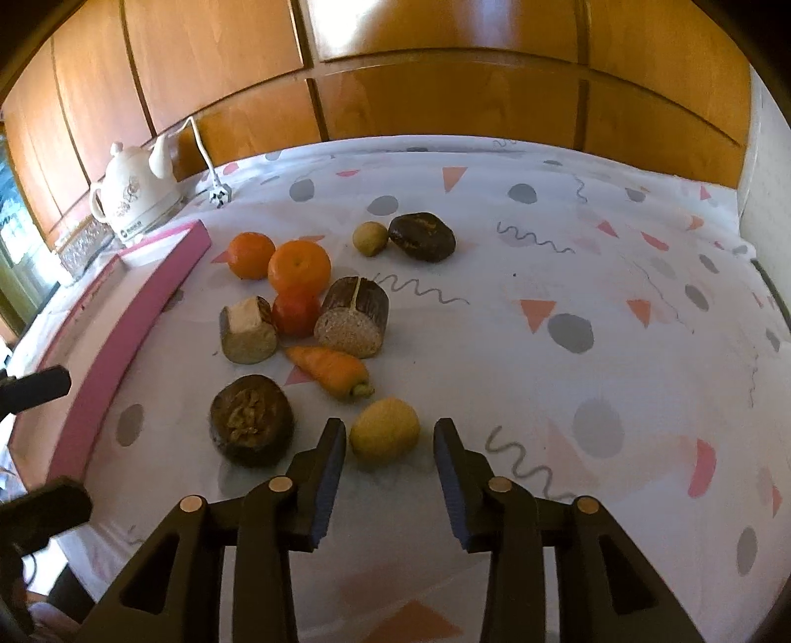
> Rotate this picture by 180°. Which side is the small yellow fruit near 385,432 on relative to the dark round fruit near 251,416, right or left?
left
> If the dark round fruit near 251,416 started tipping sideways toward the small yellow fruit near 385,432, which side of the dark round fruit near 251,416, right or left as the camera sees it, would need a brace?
right
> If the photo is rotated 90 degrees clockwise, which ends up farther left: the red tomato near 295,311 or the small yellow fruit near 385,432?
the small yellow fruit
